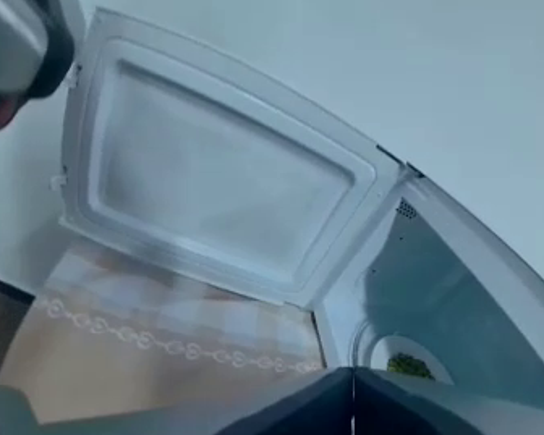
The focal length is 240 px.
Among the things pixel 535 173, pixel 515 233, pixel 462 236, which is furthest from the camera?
pixel 515 233

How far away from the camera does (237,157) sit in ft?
0.831

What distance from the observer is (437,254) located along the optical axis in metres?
0.295

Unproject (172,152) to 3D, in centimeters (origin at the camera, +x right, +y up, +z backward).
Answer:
(-10.2, 6.5, -25.6)

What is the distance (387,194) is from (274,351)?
227 millimetres

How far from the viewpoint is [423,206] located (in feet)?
0.661

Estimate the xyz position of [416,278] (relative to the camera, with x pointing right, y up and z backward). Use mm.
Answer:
(219, -93, -321)

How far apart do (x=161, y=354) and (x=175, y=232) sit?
135 millimetres

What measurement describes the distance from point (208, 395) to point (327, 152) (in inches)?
10.17

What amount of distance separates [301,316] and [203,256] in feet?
0.511

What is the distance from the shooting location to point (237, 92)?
22.1 cm

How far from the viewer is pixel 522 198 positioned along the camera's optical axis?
60.4 centimetres

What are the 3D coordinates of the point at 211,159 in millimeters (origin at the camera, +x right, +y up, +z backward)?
(-62, 58, -257)

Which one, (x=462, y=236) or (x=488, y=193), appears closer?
(x=462, y=236)

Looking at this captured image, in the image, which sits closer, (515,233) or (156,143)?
(156,143)

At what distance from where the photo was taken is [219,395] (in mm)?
210

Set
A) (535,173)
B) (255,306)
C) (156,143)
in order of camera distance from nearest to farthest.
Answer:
(156,143), (255,306), (535,173)

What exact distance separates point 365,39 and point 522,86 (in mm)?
491

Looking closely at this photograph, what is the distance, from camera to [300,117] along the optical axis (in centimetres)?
21.8

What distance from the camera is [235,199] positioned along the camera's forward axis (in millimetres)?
276

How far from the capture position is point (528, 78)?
0.409 meters

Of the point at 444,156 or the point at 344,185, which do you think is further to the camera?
the point at 444,156

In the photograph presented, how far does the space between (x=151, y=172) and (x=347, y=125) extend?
20.4 cm
